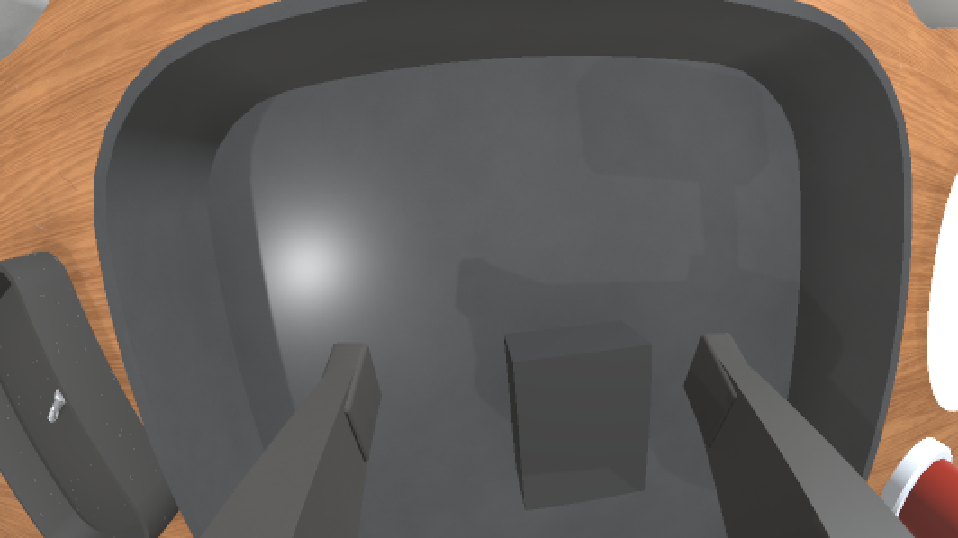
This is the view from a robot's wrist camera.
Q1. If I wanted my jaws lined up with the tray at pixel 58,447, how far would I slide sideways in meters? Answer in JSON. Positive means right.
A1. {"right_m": -0.292}

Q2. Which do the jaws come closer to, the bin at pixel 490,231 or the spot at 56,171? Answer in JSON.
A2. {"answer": "bin at pixel 490,231"}

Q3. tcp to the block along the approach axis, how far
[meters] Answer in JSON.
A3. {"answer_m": 0.026}

